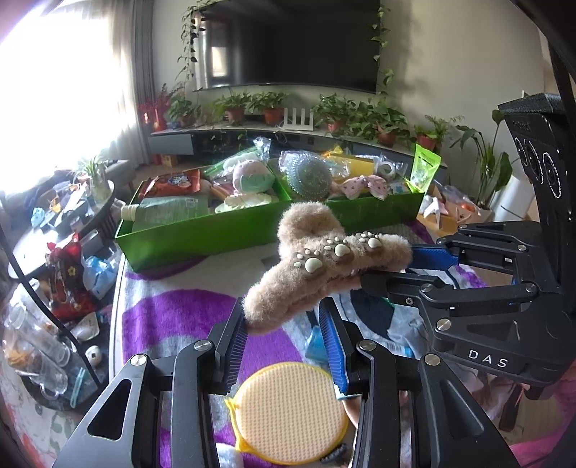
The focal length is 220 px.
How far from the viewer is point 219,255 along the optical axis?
12.60 inches

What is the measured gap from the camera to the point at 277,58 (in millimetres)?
1209

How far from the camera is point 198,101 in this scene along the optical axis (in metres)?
1.64

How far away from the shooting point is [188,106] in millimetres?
1591

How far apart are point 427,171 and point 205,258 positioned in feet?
2.52

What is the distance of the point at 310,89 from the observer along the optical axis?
4.362ft

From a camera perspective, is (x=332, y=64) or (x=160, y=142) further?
(x=160, y=142)

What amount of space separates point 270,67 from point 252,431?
1.88 meters

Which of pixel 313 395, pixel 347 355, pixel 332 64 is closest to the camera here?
pixel 347 355

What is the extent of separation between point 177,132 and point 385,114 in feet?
5.70

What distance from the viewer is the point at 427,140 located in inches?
42.89

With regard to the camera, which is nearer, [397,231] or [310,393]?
[310,393]

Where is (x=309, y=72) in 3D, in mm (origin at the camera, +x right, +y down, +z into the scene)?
(164, -1228, 1219)

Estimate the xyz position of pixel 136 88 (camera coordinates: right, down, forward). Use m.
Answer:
(-1.628, -1.714, 1.540)

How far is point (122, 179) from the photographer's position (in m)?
1.38

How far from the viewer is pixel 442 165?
43.99 inches

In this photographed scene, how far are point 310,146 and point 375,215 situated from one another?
60.18 inches

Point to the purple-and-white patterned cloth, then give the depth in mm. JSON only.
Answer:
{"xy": [173, 310], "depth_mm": 243}
